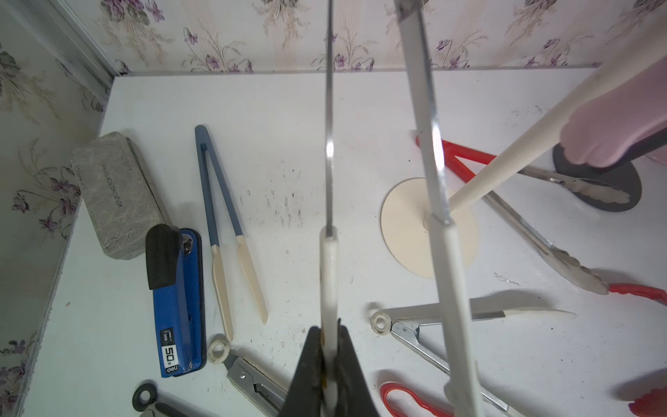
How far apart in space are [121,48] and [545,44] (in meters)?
0.778

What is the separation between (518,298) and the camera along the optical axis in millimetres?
309

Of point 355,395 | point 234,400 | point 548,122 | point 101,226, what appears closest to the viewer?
point 355,395

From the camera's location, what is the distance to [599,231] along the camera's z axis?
13.80 inches

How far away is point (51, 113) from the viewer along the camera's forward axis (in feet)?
1.095

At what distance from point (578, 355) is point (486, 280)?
12.8cm

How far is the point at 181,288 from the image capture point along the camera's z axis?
0.254m

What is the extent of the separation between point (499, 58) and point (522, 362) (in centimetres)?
52.3

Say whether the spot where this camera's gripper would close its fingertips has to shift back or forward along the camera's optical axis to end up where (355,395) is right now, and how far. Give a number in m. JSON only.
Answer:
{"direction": "back", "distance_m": 0.034}

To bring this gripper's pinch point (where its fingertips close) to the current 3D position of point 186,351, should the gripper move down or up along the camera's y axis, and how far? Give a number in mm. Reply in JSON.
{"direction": "down", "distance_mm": 89}

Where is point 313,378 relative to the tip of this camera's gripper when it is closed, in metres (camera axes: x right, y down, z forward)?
(-0.005, -0.004, -0.029)

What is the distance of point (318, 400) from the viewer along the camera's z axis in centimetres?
6.1

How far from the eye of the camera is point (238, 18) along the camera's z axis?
0.360 m

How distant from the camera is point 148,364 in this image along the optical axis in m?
0.255

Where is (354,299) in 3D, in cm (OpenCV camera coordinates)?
(3.1, 11.0, 29.5)

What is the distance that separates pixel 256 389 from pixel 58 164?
410mm

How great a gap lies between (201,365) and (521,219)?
1.497 feet

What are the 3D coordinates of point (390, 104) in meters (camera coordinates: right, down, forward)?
(0.109, -0.168, 0.413)

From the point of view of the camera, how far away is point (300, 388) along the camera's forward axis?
0.209 ft

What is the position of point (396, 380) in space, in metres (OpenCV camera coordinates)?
(0.077, 0.187, 0.267)

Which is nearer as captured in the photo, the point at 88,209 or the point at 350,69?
the point at 88,209

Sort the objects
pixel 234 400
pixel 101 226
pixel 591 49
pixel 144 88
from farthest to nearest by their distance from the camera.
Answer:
pixel 591 49 > pixel 144 88 > pixel 101 226 > pixel 234 400

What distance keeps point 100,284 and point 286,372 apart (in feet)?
0.799

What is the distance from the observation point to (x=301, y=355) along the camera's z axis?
0.251 feet

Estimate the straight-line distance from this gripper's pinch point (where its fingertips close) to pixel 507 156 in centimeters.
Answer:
17.9

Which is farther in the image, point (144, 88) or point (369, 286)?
point (144, 88)

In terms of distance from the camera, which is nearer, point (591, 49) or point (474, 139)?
point (474, 139)
